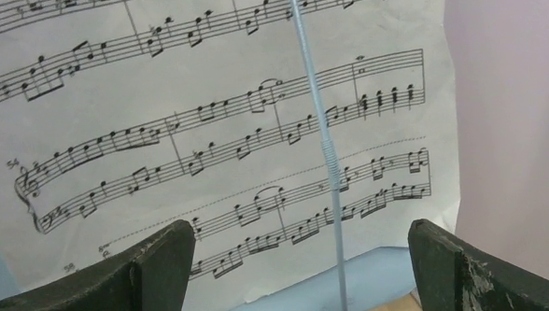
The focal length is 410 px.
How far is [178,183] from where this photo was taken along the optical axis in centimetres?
18.4

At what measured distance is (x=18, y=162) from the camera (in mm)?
155

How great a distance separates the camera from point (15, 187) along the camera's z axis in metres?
0.160

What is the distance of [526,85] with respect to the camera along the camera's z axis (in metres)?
0.362

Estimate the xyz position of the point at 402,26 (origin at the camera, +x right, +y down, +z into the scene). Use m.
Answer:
(0.058, -0.058, 0.183)

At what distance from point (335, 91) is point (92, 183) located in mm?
112

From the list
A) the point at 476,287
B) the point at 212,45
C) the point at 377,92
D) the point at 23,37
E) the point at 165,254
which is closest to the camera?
the point at 476,287

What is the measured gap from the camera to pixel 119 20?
0.156 m

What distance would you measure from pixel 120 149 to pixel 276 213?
0.255 feet

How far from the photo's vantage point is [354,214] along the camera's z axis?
213 millimetres

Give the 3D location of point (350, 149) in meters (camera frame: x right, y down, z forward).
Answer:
(0.038, -0.003, 0.199)

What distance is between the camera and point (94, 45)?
154 millimetres

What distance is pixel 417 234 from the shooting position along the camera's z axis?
13.4cm

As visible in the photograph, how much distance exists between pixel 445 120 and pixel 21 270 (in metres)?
0.207

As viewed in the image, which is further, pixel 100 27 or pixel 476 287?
pixel 100 27

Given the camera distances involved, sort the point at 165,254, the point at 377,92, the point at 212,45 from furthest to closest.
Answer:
1. the point at 377,92
2. the point at 212,45
3. the point at 165,254

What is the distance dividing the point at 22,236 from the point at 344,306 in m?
0.148

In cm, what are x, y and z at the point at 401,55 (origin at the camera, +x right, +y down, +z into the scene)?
(5.9, -4.6, 18.8)

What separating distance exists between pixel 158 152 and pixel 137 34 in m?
0.048

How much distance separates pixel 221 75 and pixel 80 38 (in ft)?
0.170

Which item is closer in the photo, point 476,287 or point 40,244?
point 476,287

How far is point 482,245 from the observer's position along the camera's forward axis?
0.506 meters

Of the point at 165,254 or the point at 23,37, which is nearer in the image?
the point at 165,254
